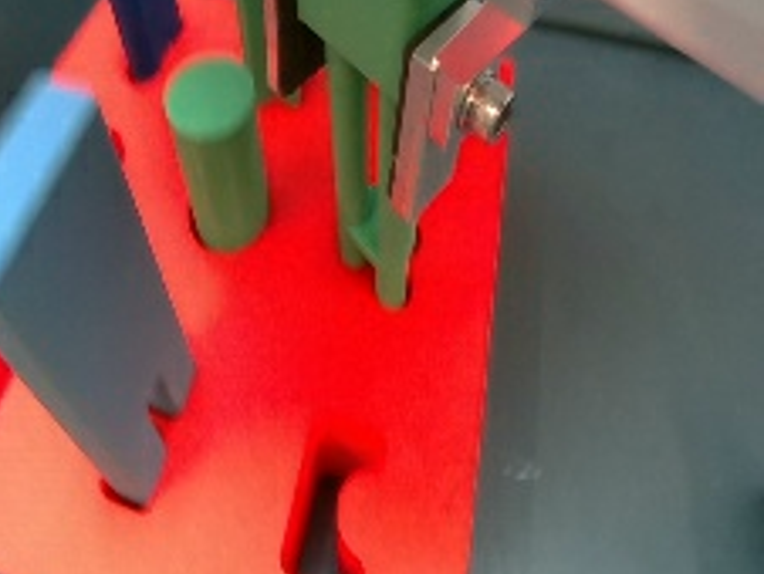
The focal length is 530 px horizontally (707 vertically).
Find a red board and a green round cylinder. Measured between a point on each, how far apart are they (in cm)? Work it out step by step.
Red board: pixel (302, 376), depth ≈ 19.2 cm
Green round cylinder: pixel (211, 106), depth ≈ 18.7 cm
Difference across the image ≈ 7.9 cm
Depth difference = 19.2 - 18.7 = 0.5 cm
Distance = sqrt(difference across the image^2 + depth difference^2) = sqrt(7.9^2 + 0.5^2) = 7.9 cm
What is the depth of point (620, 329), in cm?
25.2
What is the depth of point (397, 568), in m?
0.162
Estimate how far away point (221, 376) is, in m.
0.193
